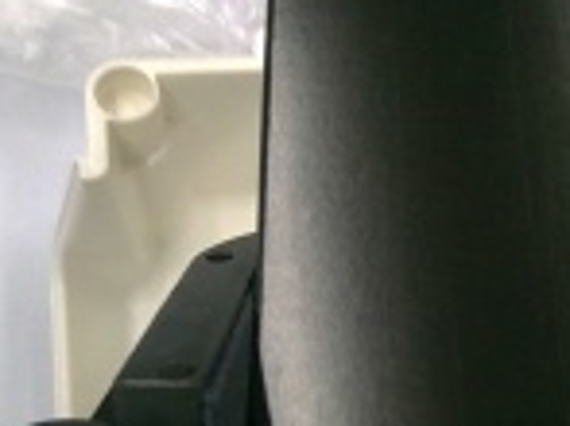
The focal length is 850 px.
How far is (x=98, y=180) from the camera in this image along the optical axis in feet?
0.756

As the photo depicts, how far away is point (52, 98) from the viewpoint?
12.80 inches

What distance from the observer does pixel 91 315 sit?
0.279m

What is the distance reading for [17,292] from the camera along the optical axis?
0.298 m

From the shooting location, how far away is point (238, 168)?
0.962ft

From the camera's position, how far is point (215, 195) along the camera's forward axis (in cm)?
30.8

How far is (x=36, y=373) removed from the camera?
288 millimetres

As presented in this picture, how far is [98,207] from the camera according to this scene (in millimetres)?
243
